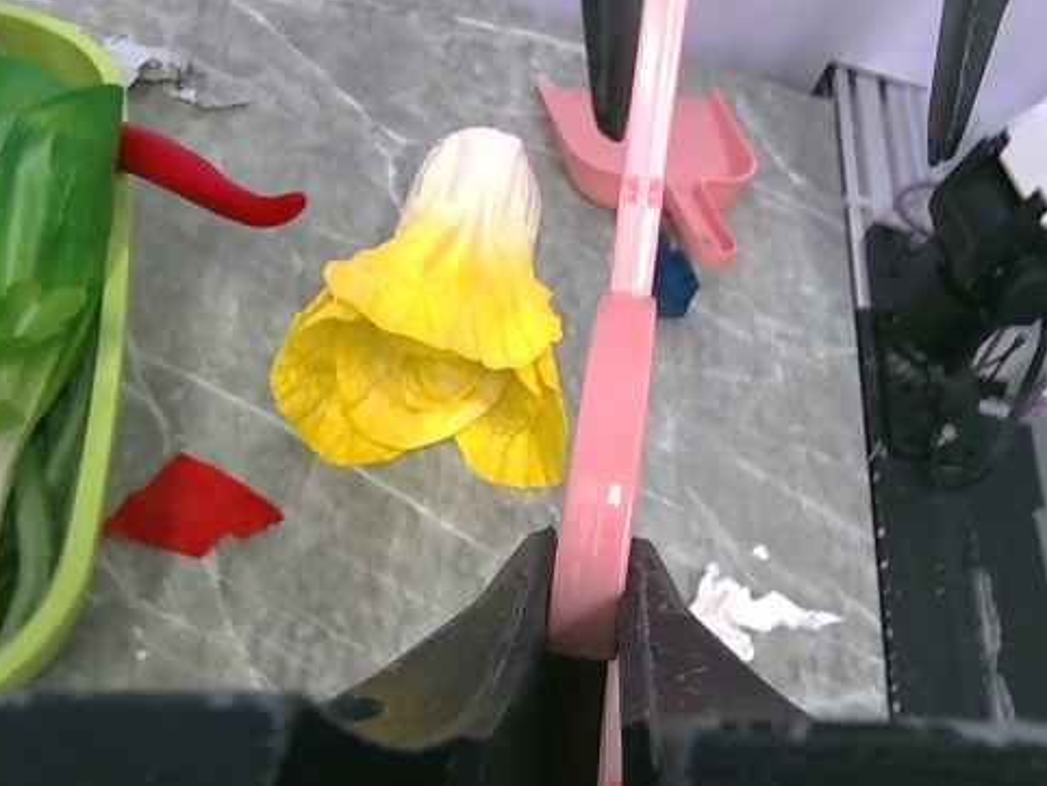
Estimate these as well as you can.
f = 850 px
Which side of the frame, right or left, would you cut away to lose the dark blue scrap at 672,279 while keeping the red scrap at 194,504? right
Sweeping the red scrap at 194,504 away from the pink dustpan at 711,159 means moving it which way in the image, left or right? left
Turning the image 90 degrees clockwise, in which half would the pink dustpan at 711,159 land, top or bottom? bottom
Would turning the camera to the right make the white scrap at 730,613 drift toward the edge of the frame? no
